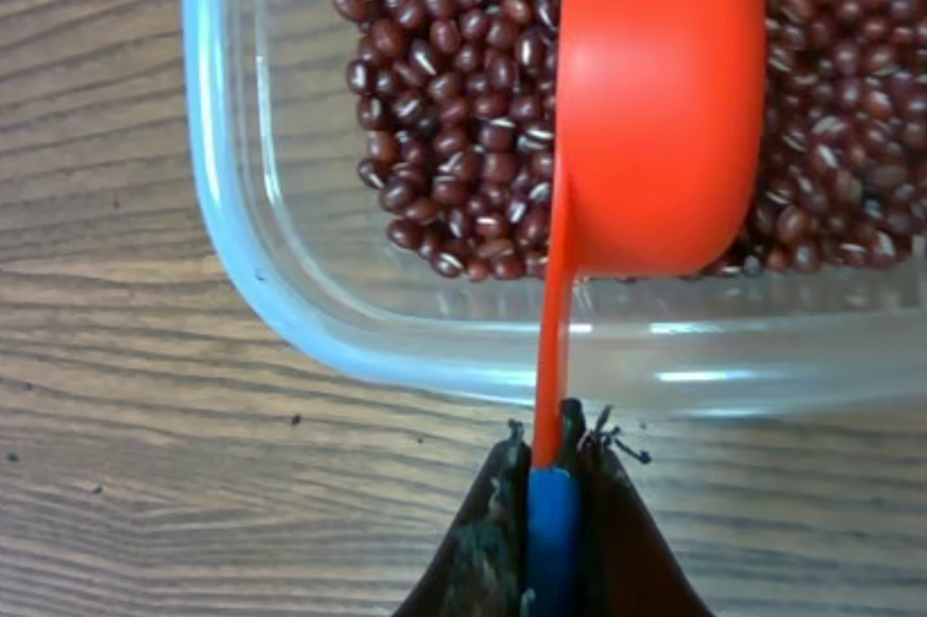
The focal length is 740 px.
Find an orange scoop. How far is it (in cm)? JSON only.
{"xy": [663, 28], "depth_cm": 10.0}
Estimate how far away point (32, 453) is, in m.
0.231
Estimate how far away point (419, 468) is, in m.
0.194
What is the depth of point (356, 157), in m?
0.200
